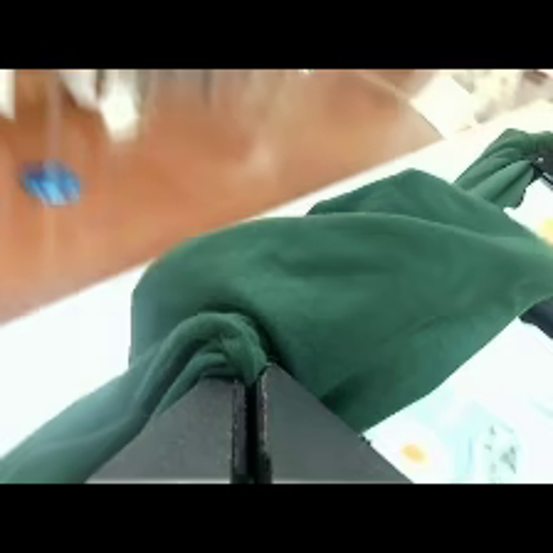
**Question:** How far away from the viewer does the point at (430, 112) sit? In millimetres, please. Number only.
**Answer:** 1343

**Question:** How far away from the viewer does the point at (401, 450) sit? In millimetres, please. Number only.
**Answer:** 822

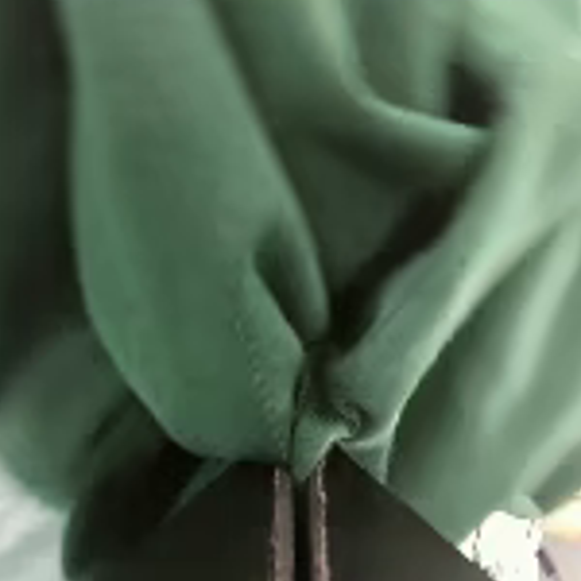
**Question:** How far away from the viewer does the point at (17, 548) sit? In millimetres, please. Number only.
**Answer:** 240

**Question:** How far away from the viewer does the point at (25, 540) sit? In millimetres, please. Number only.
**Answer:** 242

